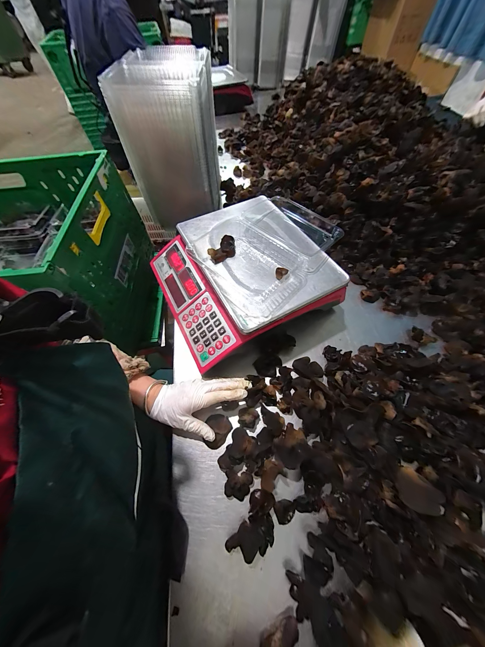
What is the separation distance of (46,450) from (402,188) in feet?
2.341

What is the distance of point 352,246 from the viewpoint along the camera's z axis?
0.516 meters

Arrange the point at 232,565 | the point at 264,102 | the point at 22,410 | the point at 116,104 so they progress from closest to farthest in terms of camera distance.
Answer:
the point at 22,410
the point at 232,565
the point at 116,104
the point at 264,102

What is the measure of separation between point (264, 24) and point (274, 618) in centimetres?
188.5

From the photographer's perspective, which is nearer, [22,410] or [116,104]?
[22,410]

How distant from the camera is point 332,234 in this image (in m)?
0.423

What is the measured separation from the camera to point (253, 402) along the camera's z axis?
1.190 feet

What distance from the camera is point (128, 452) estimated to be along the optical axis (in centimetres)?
21.9

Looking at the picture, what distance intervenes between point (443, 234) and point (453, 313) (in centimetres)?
18.1

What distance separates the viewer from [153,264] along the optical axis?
1.583ft

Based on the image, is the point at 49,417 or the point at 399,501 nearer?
the point at 49,417

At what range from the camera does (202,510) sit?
300mm

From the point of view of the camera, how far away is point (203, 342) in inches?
14.75

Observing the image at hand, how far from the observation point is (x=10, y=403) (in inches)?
6.19

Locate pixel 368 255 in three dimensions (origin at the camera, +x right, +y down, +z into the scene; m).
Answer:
(0.300, -0.161, 0.503)

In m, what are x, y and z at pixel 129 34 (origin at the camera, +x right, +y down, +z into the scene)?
(-0.369, -0.944, 0.686)

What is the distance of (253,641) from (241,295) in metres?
0.422

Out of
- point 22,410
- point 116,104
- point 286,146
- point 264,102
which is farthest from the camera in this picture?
point 264,102

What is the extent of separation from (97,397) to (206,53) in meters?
0.750

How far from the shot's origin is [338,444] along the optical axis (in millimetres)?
324

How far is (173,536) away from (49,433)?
9.05 inches

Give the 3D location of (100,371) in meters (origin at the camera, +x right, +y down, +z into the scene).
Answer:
(-0.157, 0.053, 0.233)

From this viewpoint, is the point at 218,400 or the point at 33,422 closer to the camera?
the point at 33,422
